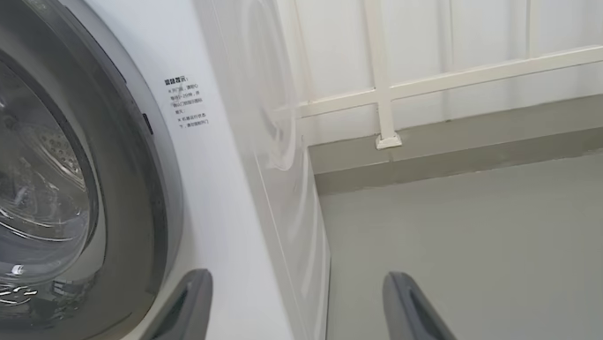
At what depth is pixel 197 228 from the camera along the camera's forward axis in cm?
43.5

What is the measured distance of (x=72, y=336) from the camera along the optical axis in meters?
0.457

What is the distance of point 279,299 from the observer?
463 mm

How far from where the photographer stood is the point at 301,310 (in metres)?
0.544

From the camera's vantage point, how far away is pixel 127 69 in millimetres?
367

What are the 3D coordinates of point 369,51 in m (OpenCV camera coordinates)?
(0.176, -0.302, 1.149)

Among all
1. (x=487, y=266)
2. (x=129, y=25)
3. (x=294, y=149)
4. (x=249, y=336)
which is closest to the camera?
(x=129, y=25)

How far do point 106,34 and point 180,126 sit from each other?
97mm

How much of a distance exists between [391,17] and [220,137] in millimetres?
868

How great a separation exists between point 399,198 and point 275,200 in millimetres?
667

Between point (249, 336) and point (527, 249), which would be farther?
point (527, 249)

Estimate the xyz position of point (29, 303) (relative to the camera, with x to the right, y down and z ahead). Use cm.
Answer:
(-31.2, 15.2, 46.6)

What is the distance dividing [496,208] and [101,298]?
0.831 m

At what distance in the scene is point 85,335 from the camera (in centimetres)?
45.2

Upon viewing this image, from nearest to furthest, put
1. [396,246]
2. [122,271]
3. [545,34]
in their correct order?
[122,271] → [396,246] → [545,34]

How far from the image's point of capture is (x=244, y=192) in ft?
1.362

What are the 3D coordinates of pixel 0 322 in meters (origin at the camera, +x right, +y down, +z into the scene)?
(-0.354, 0.179, 0.472)

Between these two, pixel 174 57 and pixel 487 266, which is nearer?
pixel 174 57

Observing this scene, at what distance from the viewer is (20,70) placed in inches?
14.60

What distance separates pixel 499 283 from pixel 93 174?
66.8 cm

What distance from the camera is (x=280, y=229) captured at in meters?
0.501

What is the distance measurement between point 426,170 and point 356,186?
0.598ft
